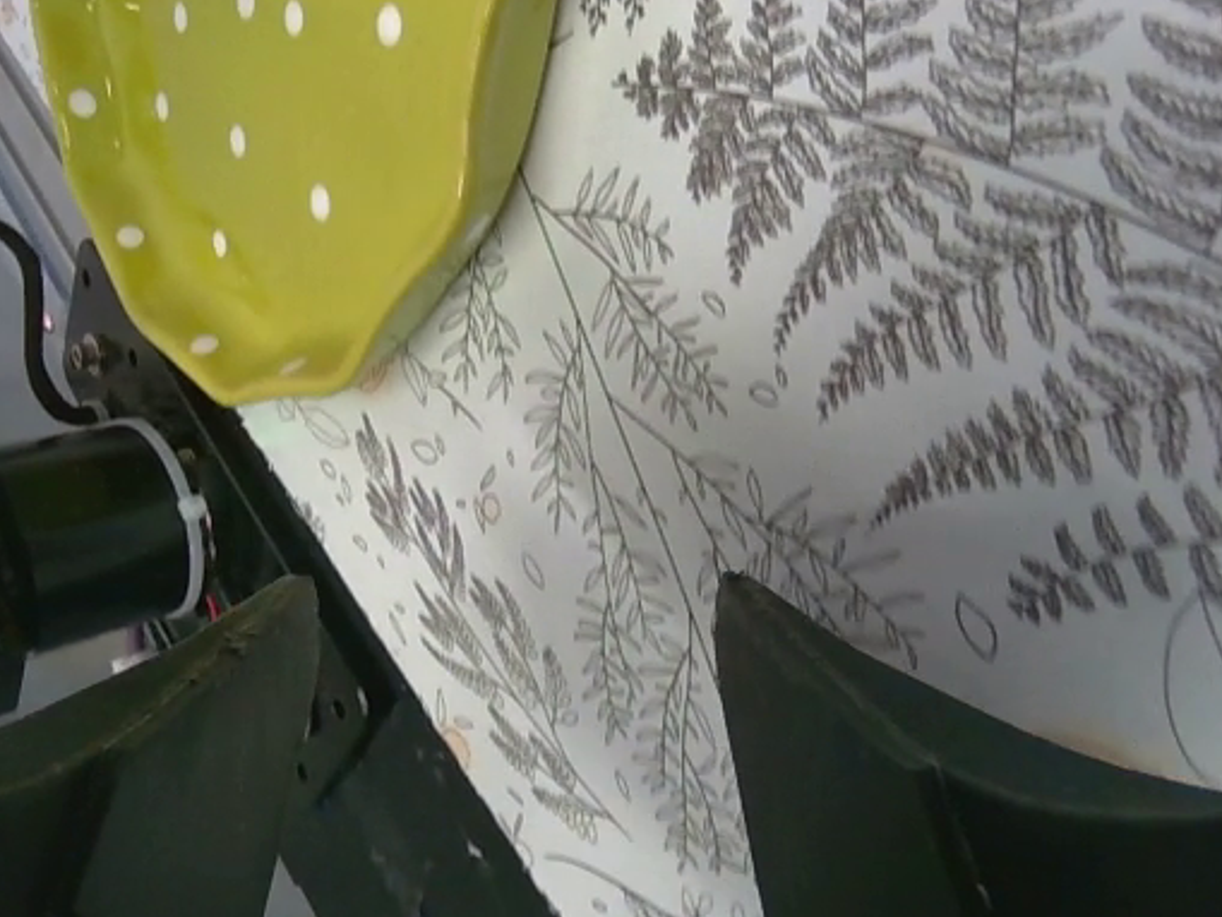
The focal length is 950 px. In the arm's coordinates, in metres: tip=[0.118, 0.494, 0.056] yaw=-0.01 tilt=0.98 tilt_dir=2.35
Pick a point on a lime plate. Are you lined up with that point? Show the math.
Lime plate: pixel (296, 78)
Spot straight below the gripper: (655, 552)
Offset right in the image ≈ -0.092 m
Offset up in the image ≈ 0.090 m
Image right, in the arm's axes = (cos(yaw), sin(yaw)) = (cos(-0.01), sin(-0.01)) = (1.000, -0.010)
Image up, in the arm's axes = (-sin(yaw), cos(yaw)) = (0.010, 1.000)
Move = offset right × image right + offset up × image up = -0.092 × (1.000, -0.010) + 0.090 × (0.010, 1.000) = (-0.091, 0.091) m
Goal = tip + move = (0.118, 0.494) + (-0.091, 0.091) = (0.027, 0.585) m
Distance to move = √((-0.091)² + 0.091²) = 0.129 m
Lined up (within 0.02 m)? 0.129 ≥ 0.02, so no
